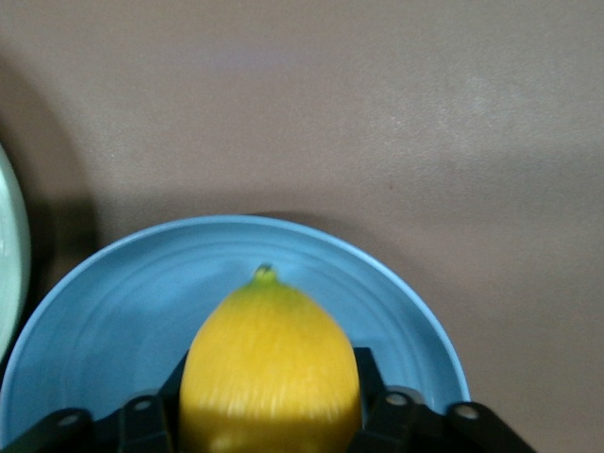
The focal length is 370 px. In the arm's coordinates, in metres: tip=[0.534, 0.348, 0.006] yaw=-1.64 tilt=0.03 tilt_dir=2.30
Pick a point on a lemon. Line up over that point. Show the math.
Lemon: pixel (269, 386)
Spot straight below the gripper: (281, 351)
Gap right in the image ≈ 0.001 m
Gap up in the image ≈ 0.023 m, ignoring height (the point only appears below the landing spot because of the viewpoint)
Image right, in the arm's axes = (cos(yaw), sin(yaw)) = (cos(-1.64), sin(-1.64)) = (-0.069, -0.998)
Image up, in the arm's axes = (-sin(yaw), cos(yaw)) = (0.998, -0.069)
Move = gap right * image right + gap up * image up = 0.001 * (-0.069, -0.998) + 0.023 * (0.998, -0.069) = (0.023, -0.003) m
New position = tip + move = (0.534, 0.348) + (0.023, -0.003) = (0.557, 0.345) m
Distance to move = sqrt(0.023^2 + (-0.003)^2) = 0.023 m
Lined up before the move (within 0.02 m)? 0.023 >= 0.02, so no
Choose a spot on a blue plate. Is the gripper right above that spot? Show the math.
Blue plate: pixel (111, 329)
Spot straight below the gripper: (281, 351)
Gap right in the image ≈ -0.071 m
Gap up in the image ≈ 0.018 m
Image right, in the arm's axes = (cos(yaw), sin(yaw)) = (cos(-1.64), sin(-1.64)) = (-0.069, -0.998)
Image up, in the arm's axes = (-sin(yaw), cos(yaw)) = (0.998, -0.069)
Move = gap right * image right + gap up * image up = -0.071 * (-0.069, -0.998) + 0.018 * (0.998, -0.069) = (0.023, 0.070) m
New position = tip + move = (0.534, 0.348) + (0.023, 0.070) = (0.557, 0.418) m
Distance to move = sqrt(0.023^2 + 0.070^2) = 0.074 m
Lined up (within 0.02 m)? 0.074 >= 0.02, so no
